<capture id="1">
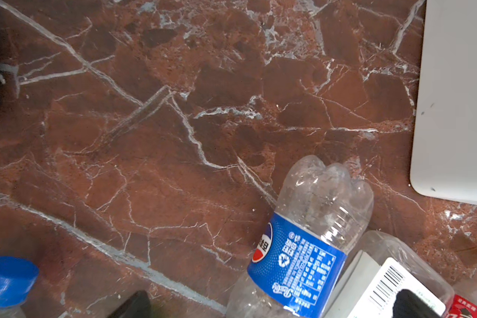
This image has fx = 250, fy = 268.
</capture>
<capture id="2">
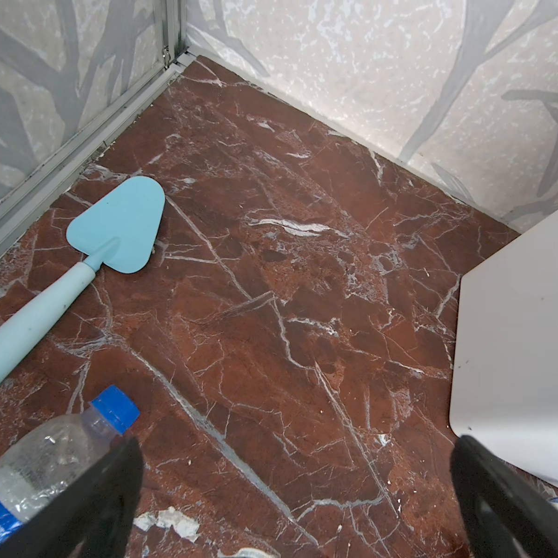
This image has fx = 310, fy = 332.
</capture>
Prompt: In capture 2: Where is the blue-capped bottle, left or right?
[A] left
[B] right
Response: A

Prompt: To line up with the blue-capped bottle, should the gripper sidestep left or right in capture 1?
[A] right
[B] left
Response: A

